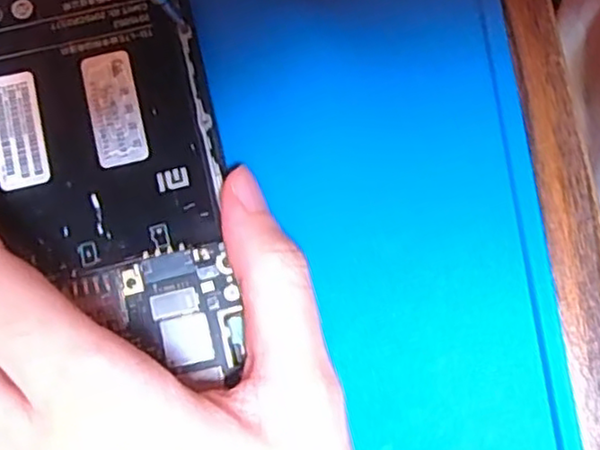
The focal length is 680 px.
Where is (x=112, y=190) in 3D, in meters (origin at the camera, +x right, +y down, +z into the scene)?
(-0.048, -0.009, 0.174)

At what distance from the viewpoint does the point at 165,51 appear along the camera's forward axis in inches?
6.99

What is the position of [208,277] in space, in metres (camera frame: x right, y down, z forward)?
(-0.022, 0.013, 0.168)

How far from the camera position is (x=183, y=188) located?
0.569ft

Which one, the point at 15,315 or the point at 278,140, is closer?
the point at 15,315

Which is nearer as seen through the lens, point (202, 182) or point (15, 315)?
point (15, 315)

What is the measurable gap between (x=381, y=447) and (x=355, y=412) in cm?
1.0

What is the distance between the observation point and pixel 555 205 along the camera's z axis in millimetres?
180

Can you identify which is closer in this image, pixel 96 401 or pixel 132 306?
pixel 96 401

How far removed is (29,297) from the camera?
13.4 centimetres

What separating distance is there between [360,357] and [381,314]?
1.2 centimetres

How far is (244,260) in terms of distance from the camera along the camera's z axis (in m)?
0.157

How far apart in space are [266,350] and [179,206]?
0.046 m

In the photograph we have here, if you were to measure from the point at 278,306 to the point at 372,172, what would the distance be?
4.9cm

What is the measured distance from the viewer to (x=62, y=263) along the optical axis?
0.170m

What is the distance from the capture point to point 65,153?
0.175 metres

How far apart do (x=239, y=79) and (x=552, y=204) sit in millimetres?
90

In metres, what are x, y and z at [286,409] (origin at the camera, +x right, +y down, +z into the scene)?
(-0.003, 0.038, 0.144)

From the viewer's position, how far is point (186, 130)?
17.5cm

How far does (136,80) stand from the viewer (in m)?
0.177
